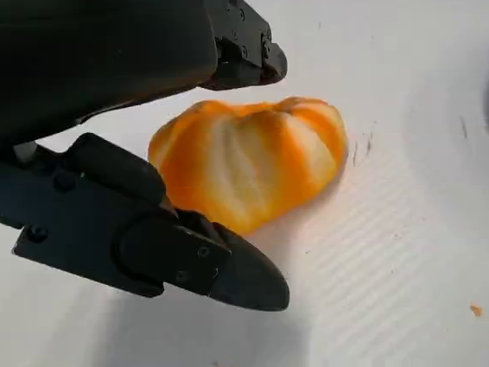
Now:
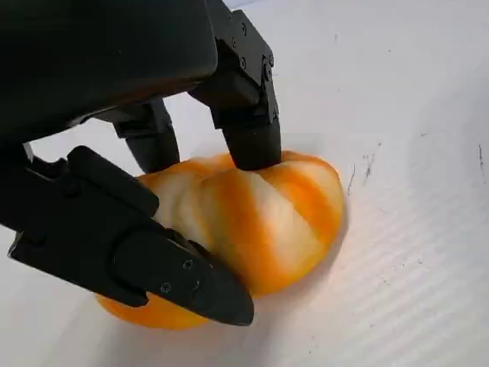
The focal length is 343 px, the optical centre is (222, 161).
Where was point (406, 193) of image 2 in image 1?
[403, 163]
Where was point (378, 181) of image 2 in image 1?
[378, 154]
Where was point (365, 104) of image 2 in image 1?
[356, 86]
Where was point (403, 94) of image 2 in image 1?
[390, 77]
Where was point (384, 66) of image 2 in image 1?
[369, 53]
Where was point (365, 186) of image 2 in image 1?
[366, 159]
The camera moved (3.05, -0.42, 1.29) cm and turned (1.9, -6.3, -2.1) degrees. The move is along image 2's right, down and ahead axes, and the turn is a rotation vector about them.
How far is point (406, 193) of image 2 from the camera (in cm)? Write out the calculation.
Same point in image 1: (403, 163)
Lens distortion: small
Corrected for the turn = (403, 163) rotated by (-1.9, 6.3, 2.1) degrees = (454, 183)
Shift in x = 454 - 406 = 48 px
Pixels from centre = 454 - 222 = 232 px
Depth = (focal length * move right - pixels from centre * move ahead) / shift = (343 * 3.05 - 232 * 1.29) / 48 = (1046.15 - 299.28) / 48 = 746.87 / 48 = 15.6 cm
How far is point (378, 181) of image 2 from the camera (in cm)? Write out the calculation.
Same point in image 1: (378, 154)
Lens distortion: small
Corrected for the turn = (378, 154) rotated by (-1.9, 6.3, 2.1) degrees = (426, 172)
Shift in x = 426 - 378 = 48 px
Pixels from centre = 426 - 222 = 204 px
Depth = (focal length * move right - pixels from centre * move ahead) / shift = (343 * 3.05 - 204 * 1.29) / 48 = (1046.15 - 263.16) / 48 = 782.99 / 48 = 16.3 cm
